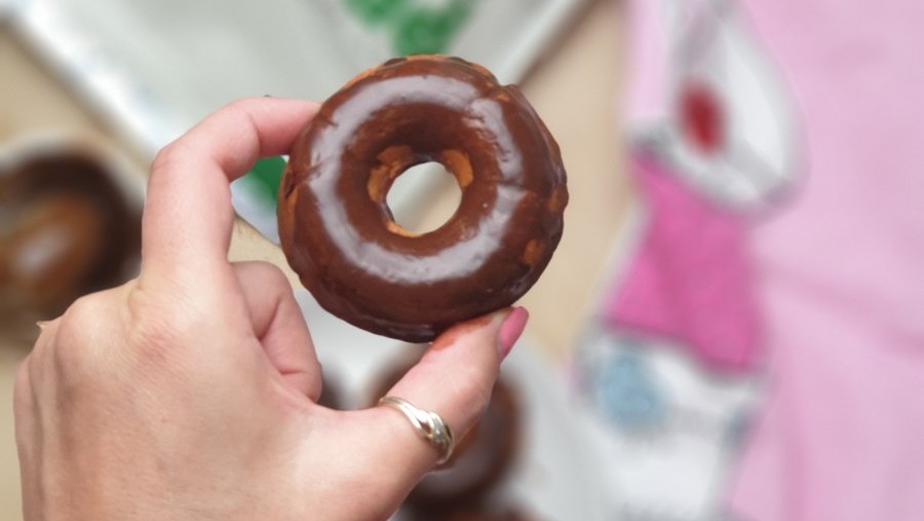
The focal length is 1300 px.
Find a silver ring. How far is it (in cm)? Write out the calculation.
Location: (425, 425)
Edge pixels: (384, 397), (452, 449)
Span in pixels = sqrt((452 - 384)**2 + (449 - 397)**2) = 86 px
True span ~ 2.0 cm
Depth = focal length * true span / span in pixels = 1300 * 2.0 / 86 = 30.2 cm
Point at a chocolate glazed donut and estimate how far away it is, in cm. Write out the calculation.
Location: (393, 144)
Edge pixels: (301, 277), (539, 119)
Span in pixels = sqrt((539 - 301)**2 + (277 - 119)**2) = 286 px
True span ~ 7.2 cm
Depth = focal length * true span / span in pixels = 1300 * 7.2 / 286 = 32.7 cm
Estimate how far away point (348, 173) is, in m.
0.325
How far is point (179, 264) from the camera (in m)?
0.296
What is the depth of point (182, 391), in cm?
29.2
